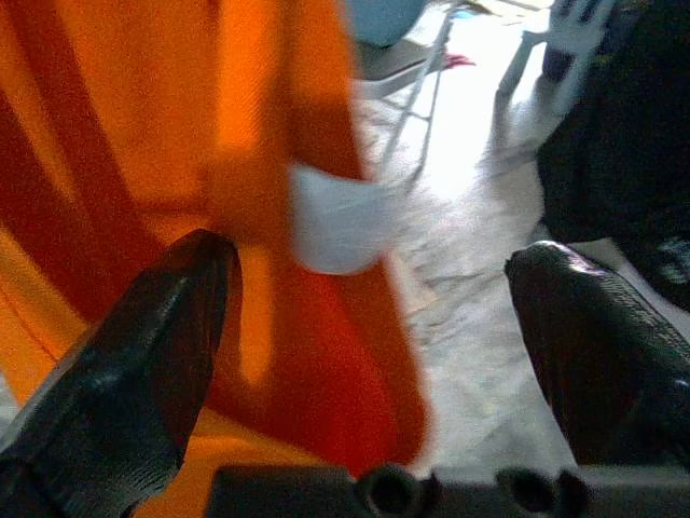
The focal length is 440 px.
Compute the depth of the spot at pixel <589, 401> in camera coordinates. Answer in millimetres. 70 mm.
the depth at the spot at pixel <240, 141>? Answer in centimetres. Its depth is about 9.1 cm.
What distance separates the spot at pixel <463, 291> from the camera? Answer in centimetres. The camera is 96.9 cm from the spot at pixel <463, 291>.
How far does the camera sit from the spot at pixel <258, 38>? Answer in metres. Around 0.087 m.
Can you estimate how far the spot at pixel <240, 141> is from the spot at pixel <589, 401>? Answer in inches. approx 3.1 in
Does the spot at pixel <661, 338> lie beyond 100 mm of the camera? No
